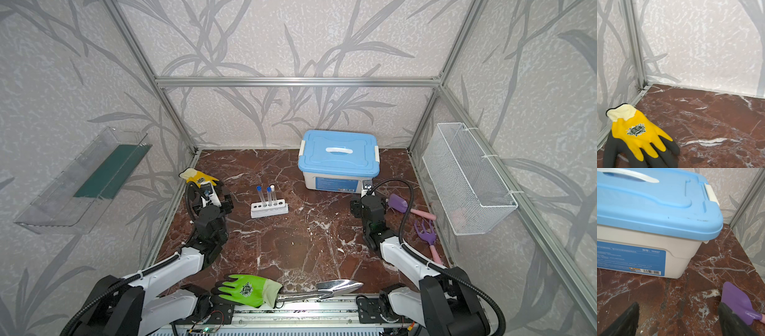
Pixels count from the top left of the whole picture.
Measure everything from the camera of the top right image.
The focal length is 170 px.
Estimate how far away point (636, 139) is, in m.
0.35
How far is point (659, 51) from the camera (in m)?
0.57
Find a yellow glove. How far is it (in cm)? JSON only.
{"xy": [639, 137], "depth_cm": 35.5}
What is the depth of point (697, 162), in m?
0.33
